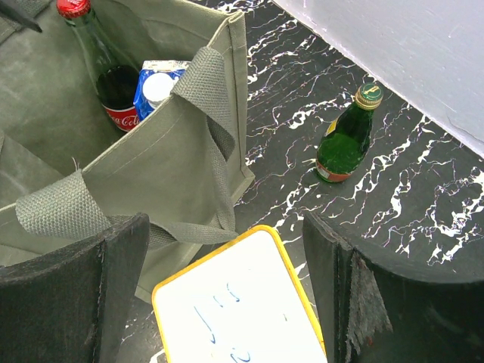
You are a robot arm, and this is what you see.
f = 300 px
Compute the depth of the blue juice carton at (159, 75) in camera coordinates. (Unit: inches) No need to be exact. The blue juice carton at (159, 75) sits 11 in from the camera.
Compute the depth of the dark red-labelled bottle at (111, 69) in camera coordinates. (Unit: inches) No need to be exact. The dark red-labelled bottle at (111, 69) sits 14 in from the camera.
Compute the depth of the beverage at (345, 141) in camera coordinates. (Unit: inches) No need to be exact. The beverage at (345, 141) sits 15 in from the camera.
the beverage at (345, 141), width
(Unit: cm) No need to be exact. The breadth of the beverage at (345, 141) is about 6 cm.
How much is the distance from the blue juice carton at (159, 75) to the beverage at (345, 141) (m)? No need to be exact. The 3D distance between the blue juice carton at (159, 75) and the beverage at (345, 141) comes to 0.24 m.
